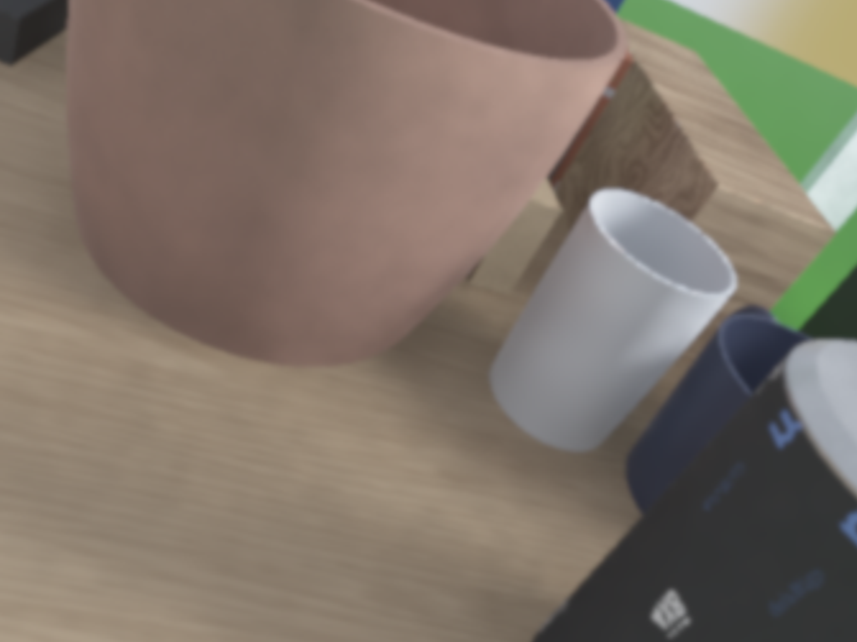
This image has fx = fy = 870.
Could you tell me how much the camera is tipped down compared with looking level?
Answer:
~35 deg
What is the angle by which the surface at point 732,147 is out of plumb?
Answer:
~90 deg
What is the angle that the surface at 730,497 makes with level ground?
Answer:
~90 deg
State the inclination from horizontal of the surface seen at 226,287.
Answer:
~78 deg
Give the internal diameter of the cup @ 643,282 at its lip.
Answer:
~2.1 in
